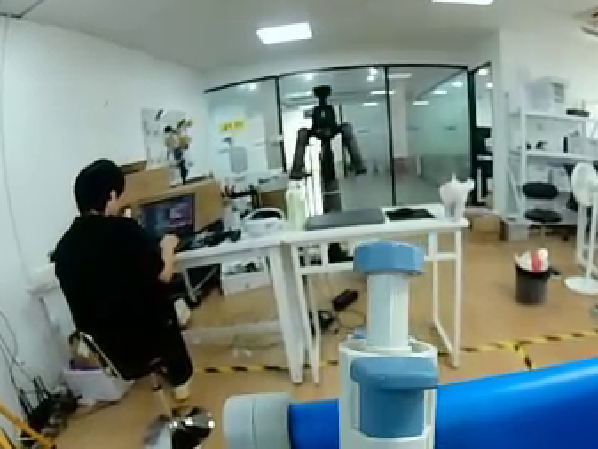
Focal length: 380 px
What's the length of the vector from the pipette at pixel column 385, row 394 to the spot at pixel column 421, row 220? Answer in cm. Somewhere around 161.8 cm.
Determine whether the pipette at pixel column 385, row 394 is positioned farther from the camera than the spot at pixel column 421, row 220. No.
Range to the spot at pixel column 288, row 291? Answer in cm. It's roughly 167.9 cm from the lens.
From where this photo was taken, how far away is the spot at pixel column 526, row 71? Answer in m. I'd estimate 3.743 m.
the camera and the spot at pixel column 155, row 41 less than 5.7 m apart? Yes.
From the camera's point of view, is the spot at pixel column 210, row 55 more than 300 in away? No.
